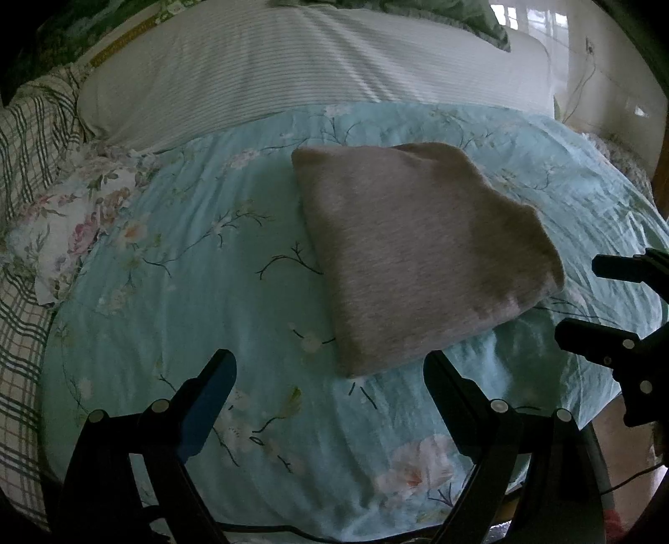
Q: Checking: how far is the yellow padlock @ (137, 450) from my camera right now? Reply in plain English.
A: I'd need a view that shows the yellow padlock, and this one doesn't.
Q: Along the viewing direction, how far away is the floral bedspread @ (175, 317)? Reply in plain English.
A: 25.0 centimeters.
